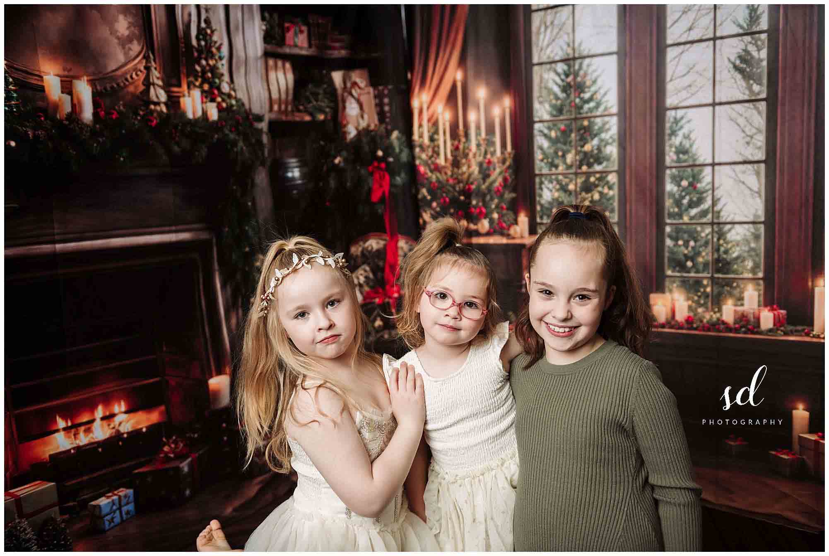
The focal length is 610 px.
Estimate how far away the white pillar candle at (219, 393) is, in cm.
260.2
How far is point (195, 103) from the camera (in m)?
2.455
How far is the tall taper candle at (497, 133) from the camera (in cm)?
294.1
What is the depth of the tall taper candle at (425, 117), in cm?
302.0
